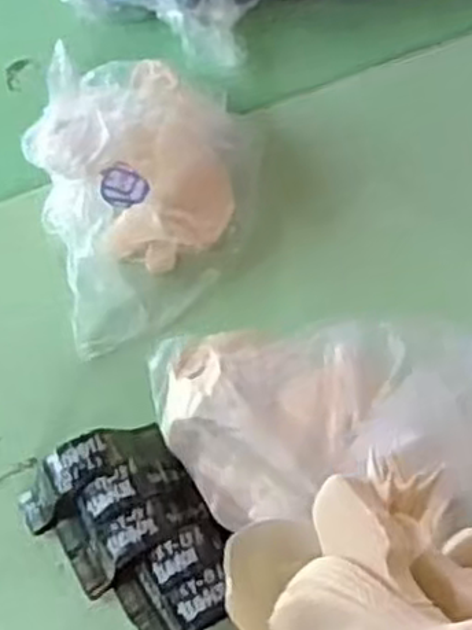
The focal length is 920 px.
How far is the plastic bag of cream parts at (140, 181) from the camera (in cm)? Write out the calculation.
Edge pixels: (110, 62), (110, 352)
Actual size ~ 24.1 cm
Apparent size = 352 - 62 = 290 px
Distance = focal length * actual size / apparent size = 920 * 24.1 / 290 = 76.5 cm
